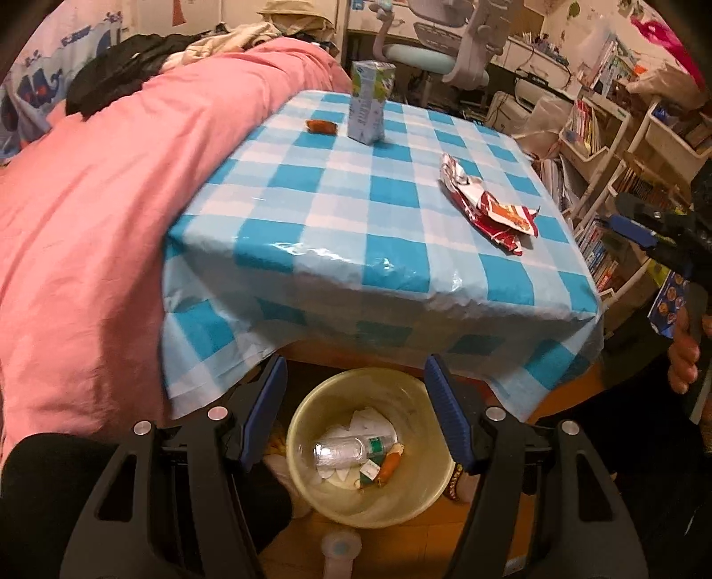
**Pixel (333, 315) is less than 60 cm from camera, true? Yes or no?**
Yes.

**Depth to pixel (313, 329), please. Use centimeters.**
28.9 cm.

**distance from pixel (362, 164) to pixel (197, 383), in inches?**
11.9 in.

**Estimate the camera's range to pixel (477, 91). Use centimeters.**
127.2 cm.

